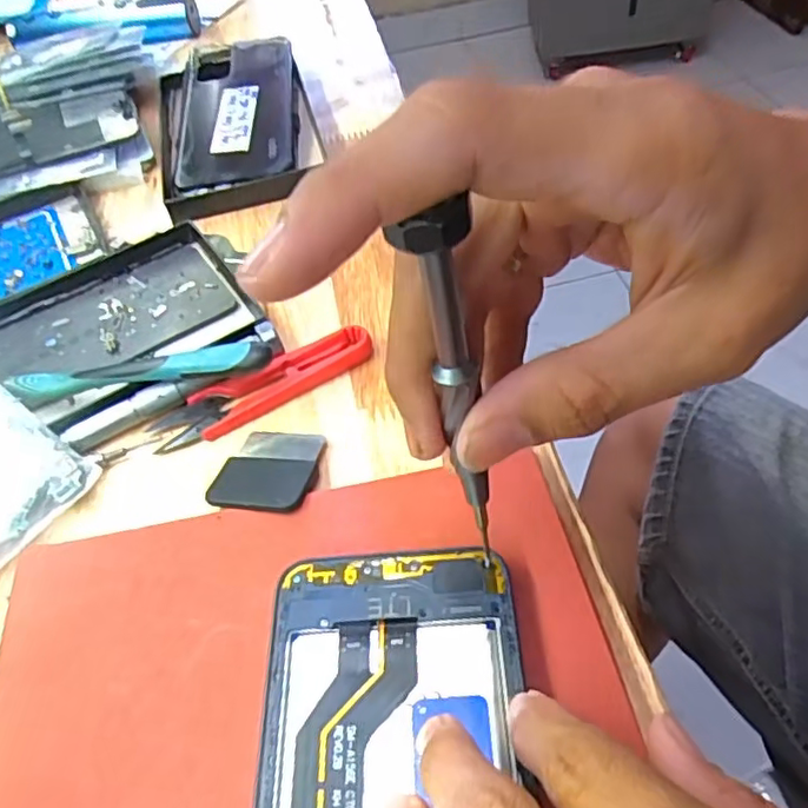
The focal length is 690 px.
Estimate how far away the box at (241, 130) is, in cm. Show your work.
Edge pixels: (160, 156), (314, 122)
True size: about 10.1 cm
Apparent size = sqrt((314 - 160)^2 + (156 - 122)^2) = 158 px
Depth = focal length * true size / apparent size = 690 * 10.1 / 158 = 44.1 cm
